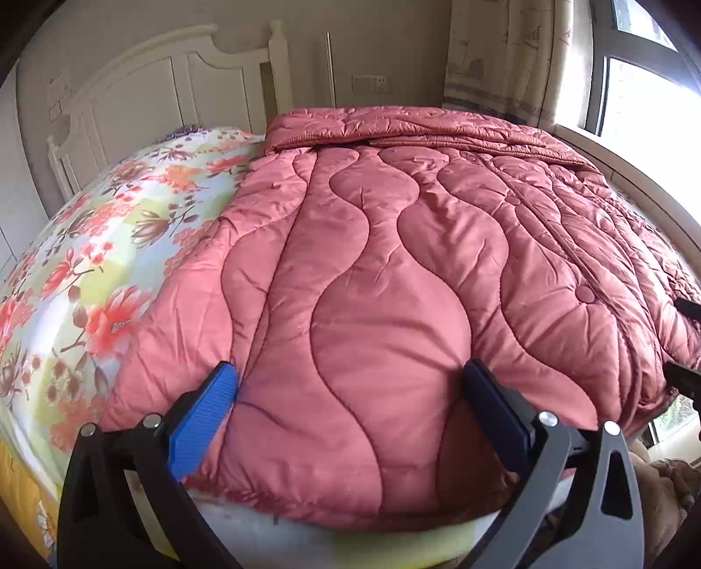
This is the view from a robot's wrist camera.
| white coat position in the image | no white coat in view |
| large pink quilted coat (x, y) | (394,272) |
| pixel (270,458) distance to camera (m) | 0.080 |
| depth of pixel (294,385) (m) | 0.098 |
